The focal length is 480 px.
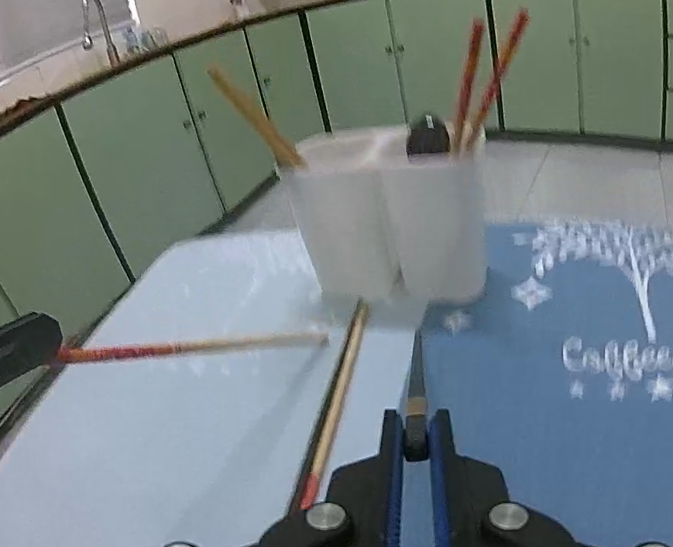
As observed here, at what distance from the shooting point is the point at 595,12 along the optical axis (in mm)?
1459

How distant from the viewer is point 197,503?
0.865 feet

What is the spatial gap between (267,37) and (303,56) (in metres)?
0.285

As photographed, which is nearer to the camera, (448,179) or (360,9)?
(448,179)

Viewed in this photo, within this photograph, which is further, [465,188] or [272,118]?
[272,118]

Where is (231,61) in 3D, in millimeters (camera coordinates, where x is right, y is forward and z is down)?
(-462, 1809, -875)

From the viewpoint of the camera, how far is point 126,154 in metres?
1.485

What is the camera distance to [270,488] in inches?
10.32

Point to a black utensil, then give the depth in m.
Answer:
(429, 135), 0.341 m

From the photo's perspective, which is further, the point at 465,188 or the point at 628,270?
the point at 628,270

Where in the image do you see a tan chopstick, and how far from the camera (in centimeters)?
(339, 390), 30.9 centimeters

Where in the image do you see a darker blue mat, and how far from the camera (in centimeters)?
(568,422), 24.2 centimeters

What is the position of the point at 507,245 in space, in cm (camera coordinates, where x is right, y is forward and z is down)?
(15.1, 40.4, -2.7)

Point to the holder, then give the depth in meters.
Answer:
(348,222), 0.351 meters

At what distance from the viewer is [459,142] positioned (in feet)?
0.937

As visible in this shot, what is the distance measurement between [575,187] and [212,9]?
2.091m

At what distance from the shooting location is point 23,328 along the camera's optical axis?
0.155 metres

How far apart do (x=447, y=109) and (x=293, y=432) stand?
205.1cm

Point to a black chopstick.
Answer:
[417,376]

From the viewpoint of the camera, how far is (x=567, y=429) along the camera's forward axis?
23.8 cm

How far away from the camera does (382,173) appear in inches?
12.36

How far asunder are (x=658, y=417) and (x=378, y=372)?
187 millimetres
